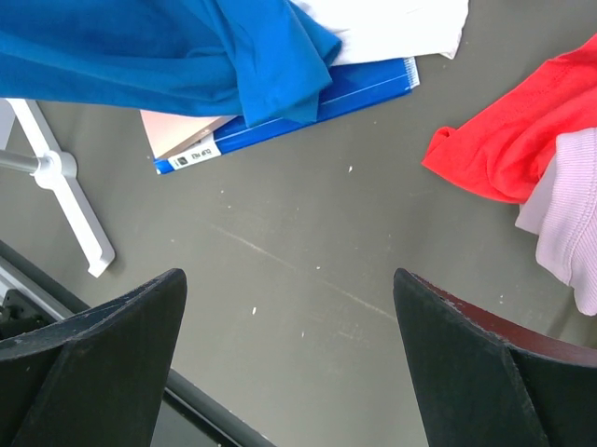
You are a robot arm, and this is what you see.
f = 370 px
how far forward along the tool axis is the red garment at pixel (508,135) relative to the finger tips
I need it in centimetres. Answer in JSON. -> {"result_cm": 17.5}
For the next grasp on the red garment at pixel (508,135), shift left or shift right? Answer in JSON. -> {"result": "right"}
